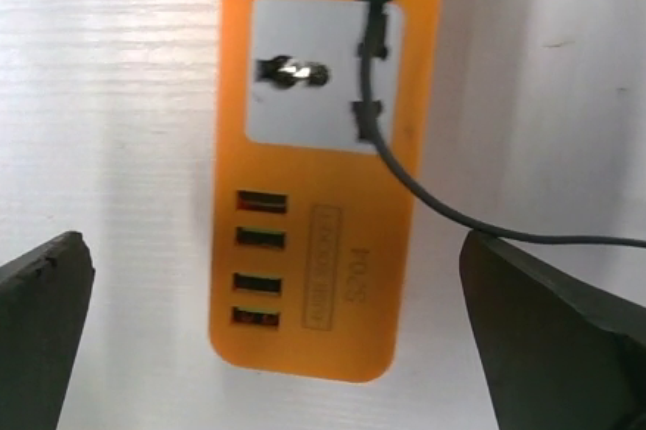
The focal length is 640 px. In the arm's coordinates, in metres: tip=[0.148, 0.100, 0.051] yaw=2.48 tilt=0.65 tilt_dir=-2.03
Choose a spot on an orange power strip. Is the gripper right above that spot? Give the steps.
Orange power strip: at (314, 203)
Going straight down, the gripper lands at: (282, 236)
Error right in the picture ≈ 0.007 m
Error up in the picture ≈ 0.008 m
Picture right, in the arm's axes = (cos(yaw), sin(yaw)) = (cos(2.48), sin(2.48)) = (-0.789, 0.614)
Picture up, in the arm's axes = (-sin(yaw), cos(yaw)) = (-0.614, -0.789)
Move = error right × picture right + error up × picture up = 0.007 × (-0.789, 0.614) + 0.008 × (-0.614, -0.789) = (-0.010, -0.002) m
Target = tip + move = (0.148, 0.100) + (-0.010, -0.002) = (0.138, 0.098) m
Length of the move = √((-0.010)² + (-0.002)²) = 0.010 m
Lined up (within 0.02 m)? 0.010 < 0.02, so yes
